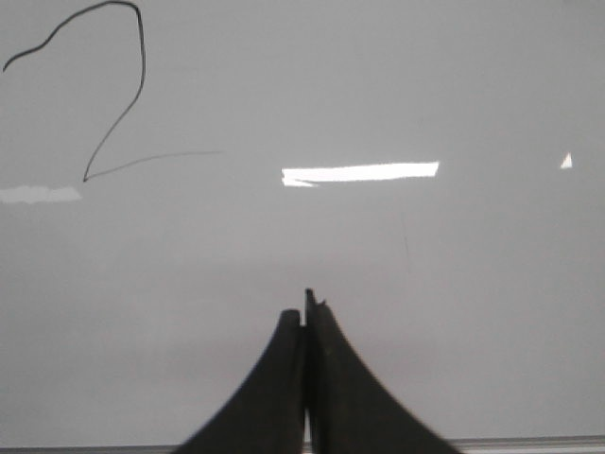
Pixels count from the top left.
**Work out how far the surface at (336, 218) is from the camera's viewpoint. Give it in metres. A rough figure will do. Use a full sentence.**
The surface at (336, 218) lies at roughly 0.35m from the camera.

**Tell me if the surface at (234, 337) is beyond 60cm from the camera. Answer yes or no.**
no

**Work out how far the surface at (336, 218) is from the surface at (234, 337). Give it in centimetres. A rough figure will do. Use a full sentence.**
A string stretched from the surface at (336, 218) to the surface at (234, 337) would measure 12cm.

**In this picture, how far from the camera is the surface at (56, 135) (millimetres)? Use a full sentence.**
The distance between the lens and the surface at (56, 135) is 367mm.

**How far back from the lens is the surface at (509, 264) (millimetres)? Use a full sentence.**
Looking through the camera, the surface at (509, 264) is about 340mm away.

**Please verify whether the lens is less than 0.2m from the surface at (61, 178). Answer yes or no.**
no

